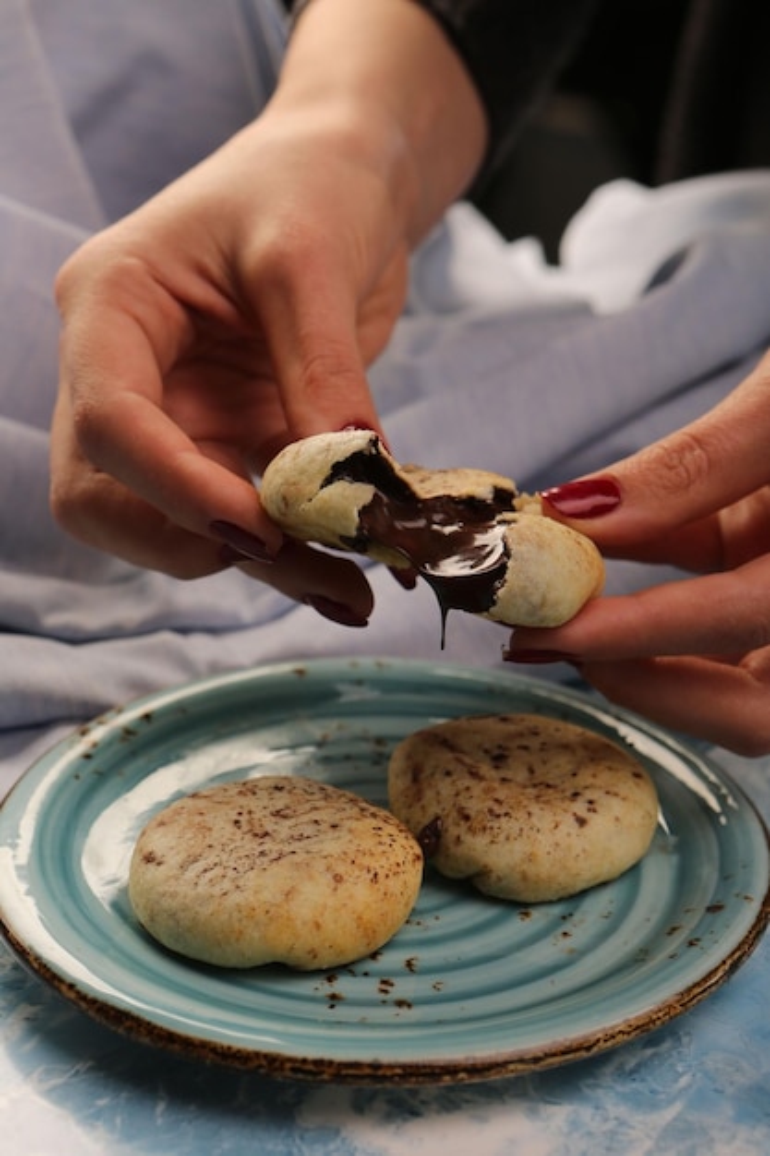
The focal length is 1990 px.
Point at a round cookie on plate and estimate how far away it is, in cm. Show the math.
Position in the image: (274, 876)
Edge pixels: (130, 876), (421, 876)
Apparent size = 421 − 130 = 291 px
True size ≈ 6.2 cm
Depth = focal length × true size / apparent size = 1990 × 6.2 / 291 = 42.4 cm
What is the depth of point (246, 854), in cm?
43.0
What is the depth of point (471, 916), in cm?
44.2
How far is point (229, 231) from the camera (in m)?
0.511
